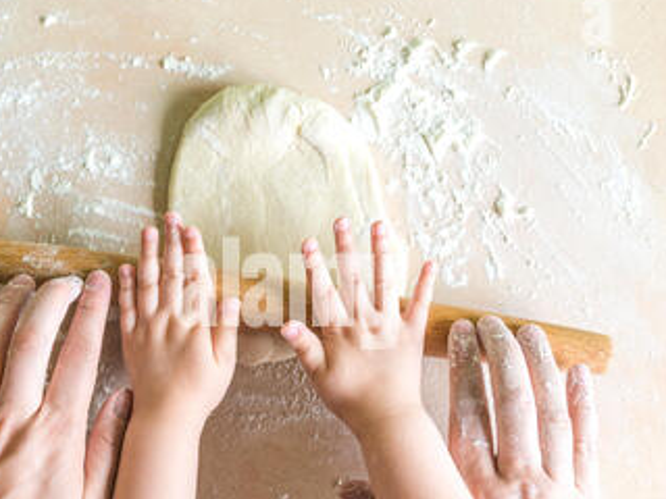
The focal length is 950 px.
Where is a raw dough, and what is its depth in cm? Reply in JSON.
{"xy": [273, 181], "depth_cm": 58.5}
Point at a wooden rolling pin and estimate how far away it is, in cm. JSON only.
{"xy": [82, 263], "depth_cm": 55.1}
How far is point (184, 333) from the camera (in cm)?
53.8
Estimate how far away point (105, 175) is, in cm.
60.1
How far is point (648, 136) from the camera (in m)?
0.644
